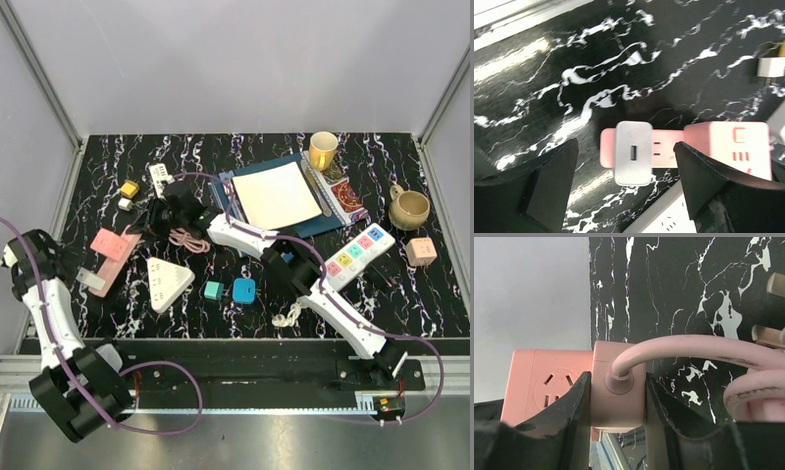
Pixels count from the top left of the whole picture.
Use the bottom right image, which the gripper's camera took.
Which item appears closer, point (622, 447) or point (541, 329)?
point (622, 447)

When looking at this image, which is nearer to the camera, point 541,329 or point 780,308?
point 780,308

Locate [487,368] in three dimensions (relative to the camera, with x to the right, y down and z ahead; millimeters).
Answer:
(-249, 27, 449)

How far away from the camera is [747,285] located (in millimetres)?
125

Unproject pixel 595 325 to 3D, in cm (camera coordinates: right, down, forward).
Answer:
(-5.0, -4.1, 37.9)

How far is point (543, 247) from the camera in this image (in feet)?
1.168

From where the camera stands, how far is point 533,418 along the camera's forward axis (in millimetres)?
83

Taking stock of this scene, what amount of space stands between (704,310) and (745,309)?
3.0cm

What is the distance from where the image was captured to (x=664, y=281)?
0.188 metres

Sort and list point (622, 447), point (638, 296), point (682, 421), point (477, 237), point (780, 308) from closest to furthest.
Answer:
point (682, 421) < point (780, 308) < point (638, 296) < point (477, 237) < point (622, 447)

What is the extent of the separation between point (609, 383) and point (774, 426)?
10.0 cm

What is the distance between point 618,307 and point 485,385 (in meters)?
0.336

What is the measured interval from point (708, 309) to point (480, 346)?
1.282 ft

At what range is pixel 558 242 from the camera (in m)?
0.358

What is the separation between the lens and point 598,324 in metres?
0.368

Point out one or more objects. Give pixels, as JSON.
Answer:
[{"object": "pink cable", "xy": [686, 350]}]

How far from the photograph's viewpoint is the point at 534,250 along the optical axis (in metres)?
0.353

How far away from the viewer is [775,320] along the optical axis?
0.117m
